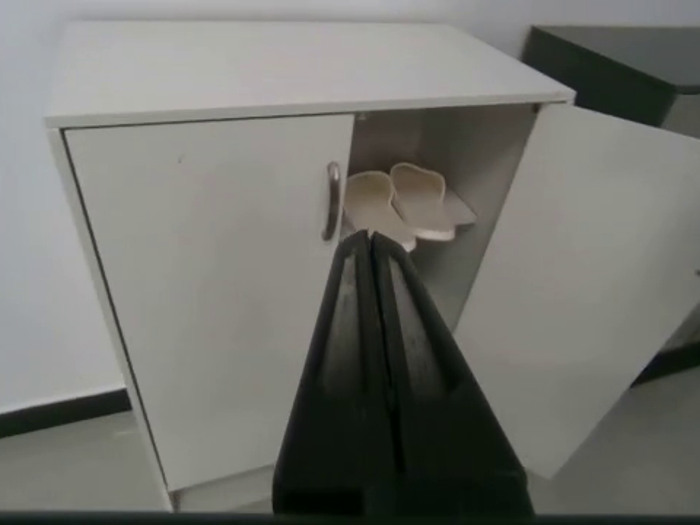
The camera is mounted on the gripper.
- lens-to-spot at (x=470, y=293) distance: 65cm
- the spot at (x=156, y=274) distance from viewpoint: 43cm
- nearer to lens (the spot at (x=117, y=110) / the spot at (x=528, y=168)): The spot at (x=117, y=110)
